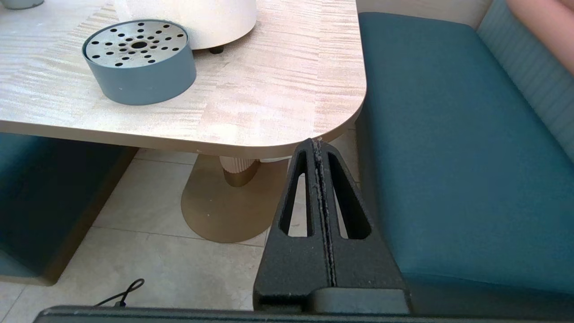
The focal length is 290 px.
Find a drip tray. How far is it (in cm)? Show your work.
Pixel: (139, 63)
Opposite edges: (93, 74), (191, 49)
Size in the image = √((191 - 93)² + (74 - 49)²) = 101 px
Actual size ≈ 11.4 cm
Depth = focal length · actual size / size in the image = 290 · 11.4 / 101 = 32.7 cm
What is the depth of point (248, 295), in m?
0.92
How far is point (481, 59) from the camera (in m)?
1.07
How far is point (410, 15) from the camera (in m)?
1.29
